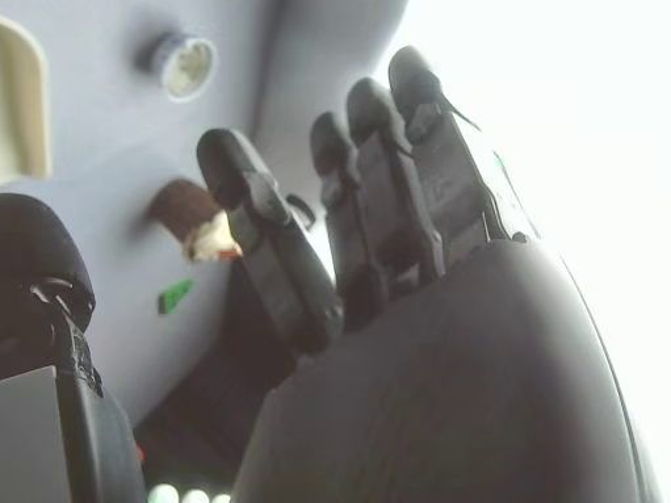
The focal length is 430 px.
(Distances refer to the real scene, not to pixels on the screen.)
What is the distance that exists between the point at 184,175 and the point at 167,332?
0.297 meters

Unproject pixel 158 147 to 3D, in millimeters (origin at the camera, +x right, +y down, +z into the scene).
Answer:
(-133, -78, 331)

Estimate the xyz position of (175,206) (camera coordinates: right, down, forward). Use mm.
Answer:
(-136, -38, 374)

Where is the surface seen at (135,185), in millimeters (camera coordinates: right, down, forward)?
(-153, -50, 339)

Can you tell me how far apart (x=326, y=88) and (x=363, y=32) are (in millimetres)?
63

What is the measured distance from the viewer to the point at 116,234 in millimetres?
358

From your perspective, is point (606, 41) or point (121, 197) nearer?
point (606, 41)

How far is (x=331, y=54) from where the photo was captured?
348mm

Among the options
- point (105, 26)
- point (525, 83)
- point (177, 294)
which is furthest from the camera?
point (177, 294)

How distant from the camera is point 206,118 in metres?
0.360

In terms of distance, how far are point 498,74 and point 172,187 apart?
0.274 m

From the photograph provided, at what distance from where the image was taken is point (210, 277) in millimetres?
610

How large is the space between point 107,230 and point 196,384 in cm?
60.1

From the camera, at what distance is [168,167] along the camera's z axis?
359mm

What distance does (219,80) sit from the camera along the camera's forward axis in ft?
1.123

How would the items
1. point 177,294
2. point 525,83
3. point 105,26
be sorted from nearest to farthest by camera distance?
point 105,26, point 525,83, point 177,294

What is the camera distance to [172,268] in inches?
19.20

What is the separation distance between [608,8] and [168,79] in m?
0.270

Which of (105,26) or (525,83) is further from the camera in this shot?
(525,83)

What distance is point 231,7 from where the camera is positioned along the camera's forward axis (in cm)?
30.1

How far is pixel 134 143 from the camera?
1.010 ft

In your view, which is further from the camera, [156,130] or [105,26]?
[156,130]

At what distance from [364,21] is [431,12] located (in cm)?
5.3
